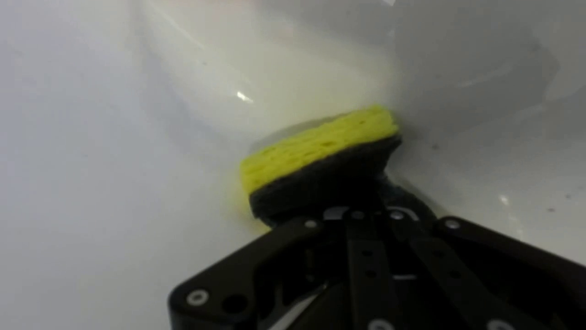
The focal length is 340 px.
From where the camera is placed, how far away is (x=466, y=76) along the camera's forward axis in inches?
5.04

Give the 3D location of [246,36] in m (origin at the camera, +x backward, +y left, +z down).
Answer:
(-0.142, 0.020, -0.055)

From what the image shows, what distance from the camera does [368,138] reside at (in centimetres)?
14.1

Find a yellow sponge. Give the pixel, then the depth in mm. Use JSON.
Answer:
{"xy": [317, 146], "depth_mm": 145}

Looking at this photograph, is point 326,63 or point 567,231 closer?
point 326,63

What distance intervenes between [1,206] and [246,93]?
16.2cm

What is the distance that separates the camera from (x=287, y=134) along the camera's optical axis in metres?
0.163

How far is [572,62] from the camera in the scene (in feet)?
0.374

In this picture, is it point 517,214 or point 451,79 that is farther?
point 517,214

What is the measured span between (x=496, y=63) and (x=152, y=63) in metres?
0.138

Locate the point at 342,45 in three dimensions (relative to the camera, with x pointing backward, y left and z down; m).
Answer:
(-0.135, -0.019, -0.048)

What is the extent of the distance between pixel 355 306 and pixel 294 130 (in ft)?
0.332

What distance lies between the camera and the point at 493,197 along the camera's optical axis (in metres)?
0.163

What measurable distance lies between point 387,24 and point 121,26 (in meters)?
0.108

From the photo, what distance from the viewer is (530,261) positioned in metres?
0.100

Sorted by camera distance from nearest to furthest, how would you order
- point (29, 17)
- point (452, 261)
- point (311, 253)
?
point (452, 261), point (311, 253), point (29, 17)

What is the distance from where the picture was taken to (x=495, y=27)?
0.114 m

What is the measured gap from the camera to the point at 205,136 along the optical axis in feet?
0.542
